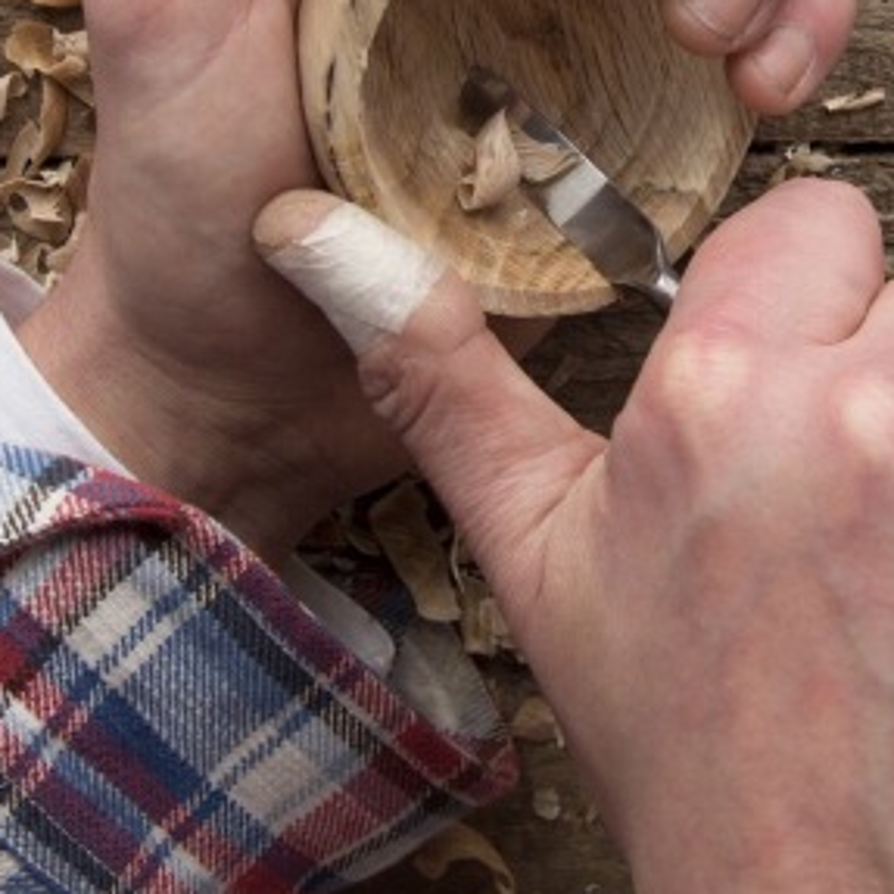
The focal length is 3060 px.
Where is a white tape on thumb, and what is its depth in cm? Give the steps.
Pixel: (347, 263)
Edges: (263, 210), (415, 309)
Size in pixels = √((415 - 263)² + (309 - 210)²) = 181 px
Real size ≈ 3.0 cm
Distance from the camera = focal length · real size / size in pixels = 3060 · 3.0 / 181 = 50.7 cm
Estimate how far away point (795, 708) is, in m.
0.476
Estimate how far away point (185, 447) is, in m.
0.569
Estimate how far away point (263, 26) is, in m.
0.535
